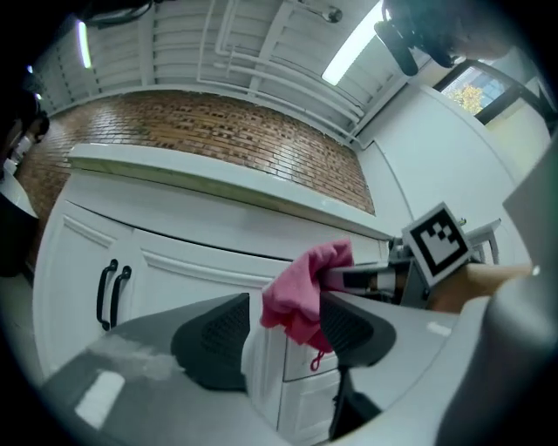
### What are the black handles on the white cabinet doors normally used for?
They are used for pulling the cabinet doors open and closed.

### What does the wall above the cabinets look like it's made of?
It looks like it's made of brick.

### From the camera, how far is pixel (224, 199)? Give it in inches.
9

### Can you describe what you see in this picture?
I see my gripper's dark fingers by a bunched-up pink cloth, with white cabinets, a brick wall, a white ceiling with pipes, and another gripper-like device carrying a black-and-white square marker.

